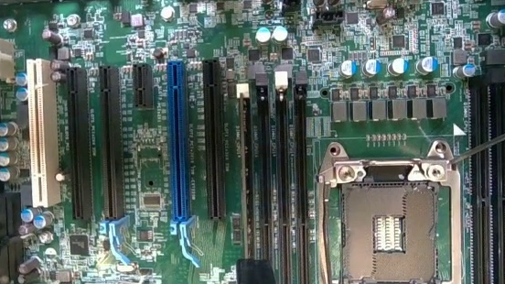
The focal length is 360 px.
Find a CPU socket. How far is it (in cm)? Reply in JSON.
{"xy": [386, 231], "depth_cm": 20.1}
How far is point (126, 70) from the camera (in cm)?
21.6
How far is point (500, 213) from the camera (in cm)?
18.9
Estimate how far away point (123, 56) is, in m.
0.216
